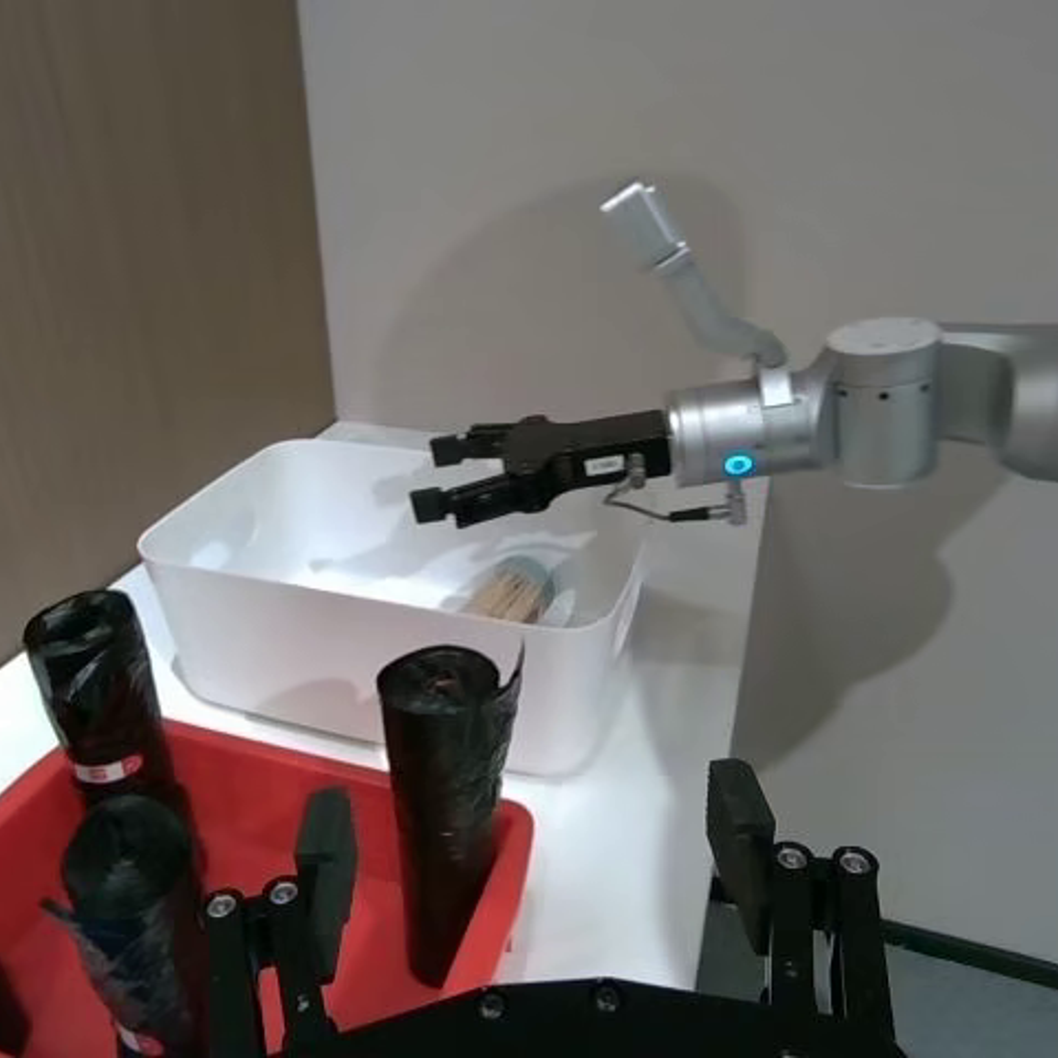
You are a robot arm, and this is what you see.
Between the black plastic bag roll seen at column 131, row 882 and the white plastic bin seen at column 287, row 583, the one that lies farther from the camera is the white plastic bin.
